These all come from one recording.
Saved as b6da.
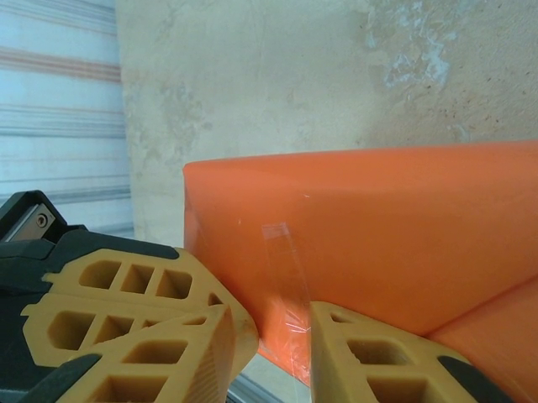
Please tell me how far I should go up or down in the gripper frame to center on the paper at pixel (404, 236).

33 mm up.

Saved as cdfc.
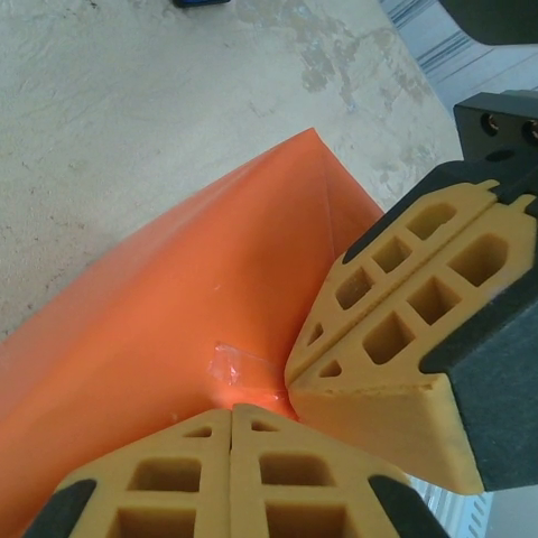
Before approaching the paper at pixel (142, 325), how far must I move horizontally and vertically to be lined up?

18 mm to the left / 22 mm up.

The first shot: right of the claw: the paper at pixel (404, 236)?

Yes.

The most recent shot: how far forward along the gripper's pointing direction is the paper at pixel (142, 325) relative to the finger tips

~5 mm.

